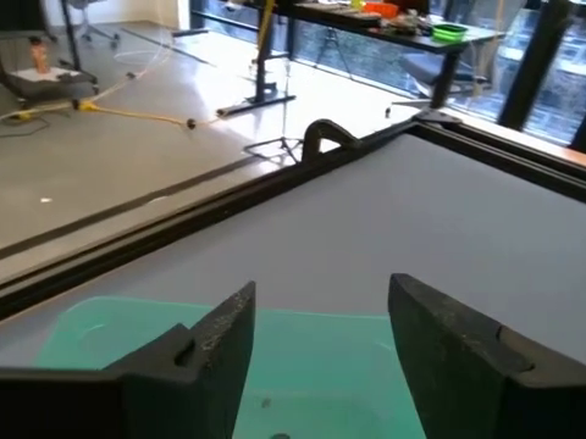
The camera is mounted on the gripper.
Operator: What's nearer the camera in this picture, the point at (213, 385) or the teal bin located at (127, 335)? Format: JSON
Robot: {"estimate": "point at (213, 385)"}
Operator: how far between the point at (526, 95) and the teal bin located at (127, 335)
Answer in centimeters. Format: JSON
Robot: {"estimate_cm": 212.5}
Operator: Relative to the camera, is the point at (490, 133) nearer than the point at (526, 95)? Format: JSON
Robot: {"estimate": true}
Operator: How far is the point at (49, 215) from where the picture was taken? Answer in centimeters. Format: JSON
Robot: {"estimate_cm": 167.6}
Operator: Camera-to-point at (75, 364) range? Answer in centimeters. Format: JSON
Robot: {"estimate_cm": 19.8}
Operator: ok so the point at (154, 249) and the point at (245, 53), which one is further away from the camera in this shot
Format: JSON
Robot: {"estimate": "point at (245, 53)"}
